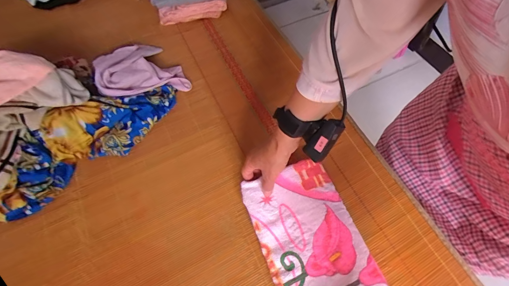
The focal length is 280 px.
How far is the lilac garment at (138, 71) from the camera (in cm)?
65.8
